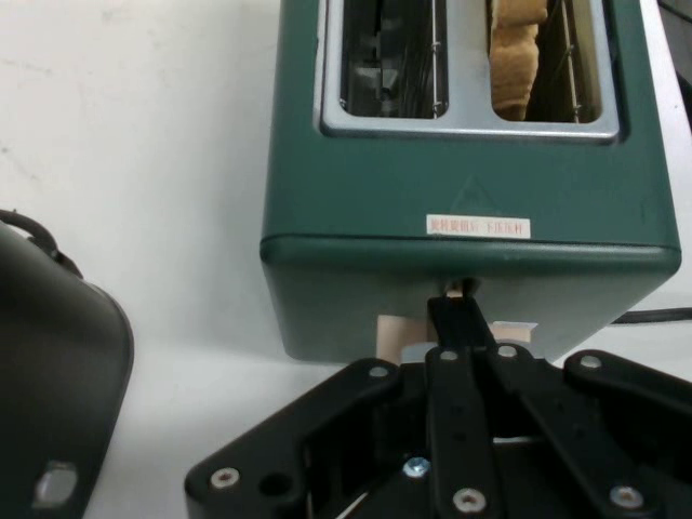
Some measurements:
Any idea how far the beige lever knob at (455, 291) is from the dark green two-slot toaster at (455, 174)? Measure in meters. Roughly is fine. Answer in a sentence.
Measured point to point, the beige lever knob at (455, 291) and the dark green two-slot toaster at (455, 174) are 0.04 metres apart.
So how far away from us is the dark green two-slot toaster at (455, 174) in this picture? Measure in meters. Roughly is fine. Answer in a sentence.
From where the picture was taken, the dark green two-slot toaster at (455, 174) is about 0.20 metres away.
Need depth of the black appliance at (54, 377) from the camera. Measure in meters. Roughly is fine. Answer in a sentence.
Relative to the camera, the black appliance at (54, 377) sits at a depth of 0.26 metres.
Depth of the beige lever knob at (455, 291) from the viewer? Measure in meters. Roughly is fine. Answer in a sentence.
The depth of the beige lever knob at (455, 291) is 0.21 metres.
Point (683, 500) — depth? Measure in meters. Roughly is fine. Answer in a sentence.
Point (683, 500) lies at roughly 0.10 metres from the camera.
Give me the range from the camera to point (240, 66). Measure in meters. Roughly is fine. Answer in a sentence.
The camera sees point (240, 66) at a depth of 0.41 metres.
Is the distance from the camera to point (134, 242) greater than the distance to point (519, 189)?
Yes.
